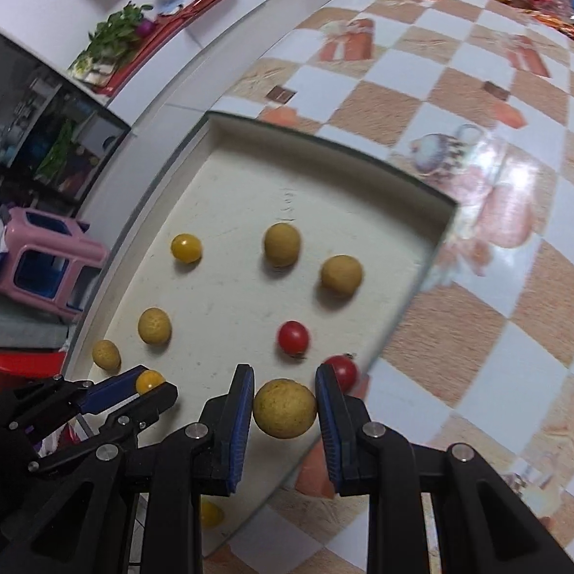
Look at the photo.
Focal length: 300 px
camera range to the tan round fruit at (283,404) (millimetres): 108
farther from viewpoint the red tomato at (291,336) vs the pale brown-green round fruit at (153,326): pale brown-green round fruit
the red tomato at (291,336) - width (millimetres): 21
